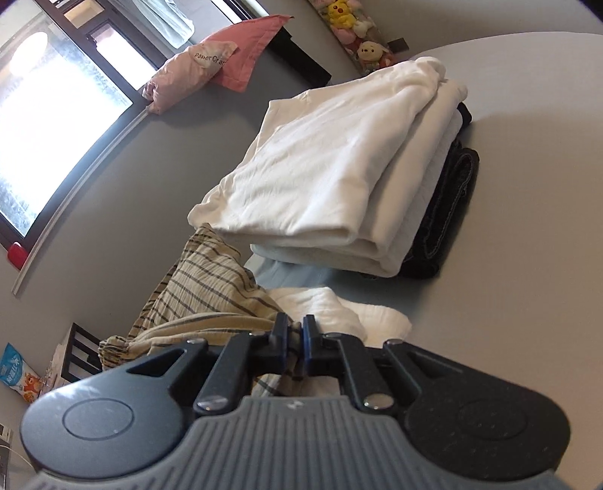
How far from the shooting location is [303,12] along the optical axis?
4.108ft

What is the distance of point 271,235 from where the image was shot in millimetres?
223

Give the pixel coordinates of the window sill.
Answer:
[85,182]

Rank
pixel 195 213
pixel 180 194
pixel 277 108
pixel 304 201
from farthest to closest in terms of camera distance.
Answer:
pixel 180 194
pixel 277 108
pixel 195 213
pixel 304 201

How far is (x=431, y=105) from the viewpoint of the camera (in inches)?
8.87

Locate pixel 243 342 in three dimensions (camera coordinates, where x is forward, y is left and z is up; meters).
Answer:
(0.088, 0.017, -0.030)

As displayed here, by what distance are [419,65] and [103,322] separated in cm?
129.5

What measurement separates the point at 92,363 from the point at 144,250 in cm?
50.9

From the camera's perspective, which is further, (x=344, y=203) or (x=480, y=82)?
(x=480, y=82)

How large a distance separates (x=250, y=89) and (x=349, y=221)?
1.31 m

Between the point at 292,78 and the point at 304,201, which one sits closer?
the point at 304,201

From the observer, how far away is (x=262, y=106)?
1.24 m

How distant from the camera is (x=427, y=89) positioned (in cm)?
23.0

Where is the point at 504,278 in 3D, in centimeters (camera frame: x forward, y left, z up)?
(20.6, -19.2, -2.4)

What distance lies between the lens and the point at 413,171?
0.620 ft

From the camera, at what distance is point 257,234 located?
0.783ft

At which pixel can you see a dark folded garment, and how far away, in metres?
(449, 211), 0.245 metres

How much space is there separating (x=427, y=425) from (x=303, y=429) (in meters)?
0.03

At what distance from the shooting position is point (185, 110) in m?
1.03
